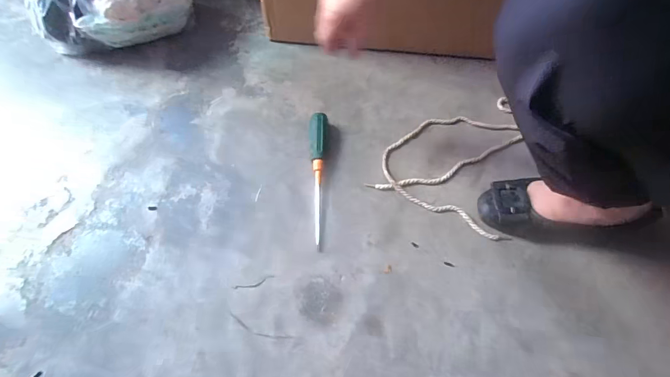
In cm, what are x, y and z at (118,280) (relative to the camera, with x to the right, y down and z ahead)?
(-29.1, 12.4, 48.6)

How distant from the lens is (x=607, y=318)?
18.73 inches

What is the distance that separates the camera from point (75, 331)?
1.497 ft

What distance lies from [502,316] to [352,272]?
8.06 inches

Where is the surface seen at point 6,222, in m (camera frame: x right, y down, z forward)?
(-0.475, 0.049, 0.522)

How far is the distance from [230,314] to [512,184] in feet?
1.426

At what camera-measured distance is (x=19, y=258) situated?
1.625ft

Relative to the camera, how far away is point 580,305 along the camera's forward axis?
1.587ft

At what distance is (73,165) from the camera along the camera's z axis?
57.1cm

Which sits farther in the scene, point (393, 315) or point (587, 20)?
point (393, 315)

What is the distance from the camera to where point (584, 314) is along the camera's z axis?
1.568ft

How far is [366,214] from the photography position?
54.2 cm

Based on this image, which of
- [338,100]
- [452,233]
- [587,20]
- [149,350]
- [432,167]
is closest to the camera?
[587,20]

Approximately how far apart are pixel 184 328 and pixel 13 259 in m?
0.264

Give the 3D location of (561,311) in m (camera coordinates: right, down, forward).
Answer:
(0.300, 0.164, 0.479)

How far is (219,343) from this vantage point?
453 mm

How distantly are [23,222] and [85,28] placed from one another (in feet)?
1.075

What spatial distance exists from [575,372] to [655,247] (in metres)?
0.202

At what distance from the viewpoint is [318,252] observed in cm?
51.2

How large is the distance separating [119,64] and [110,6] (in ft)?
0.361

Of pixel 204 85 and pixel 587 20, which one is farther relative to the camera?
pixel 204 85

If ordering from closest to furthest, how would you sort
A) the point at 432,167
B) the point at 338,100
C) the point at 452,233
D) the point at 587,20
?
the point at 587,20
the point at 452,233
the point at 432,167
the point at 338,100

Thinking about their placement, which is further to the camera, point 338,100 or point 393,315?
point 338,100
